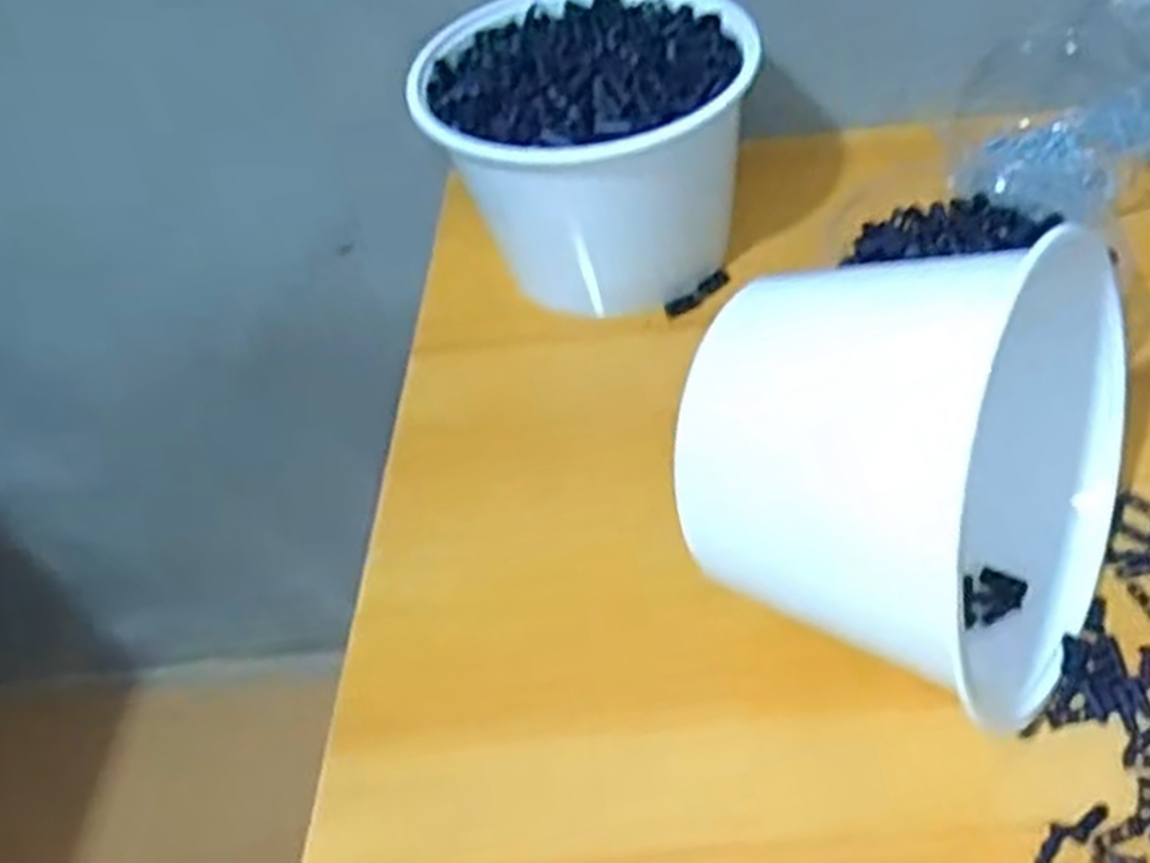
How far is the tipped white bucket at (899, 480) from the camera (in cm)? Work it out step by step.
Edge pixels: (1010, 250), (1007, 736)
Real size ≈ 18.0 cm
Size in the image = √((1010 − 1007)² + (736 − 250)²) = 486 px
Focal length ≈ 1180 px
Depth = focal length × real size / size in the image = 1180 × 18.0 / 486 = 43.7 cm
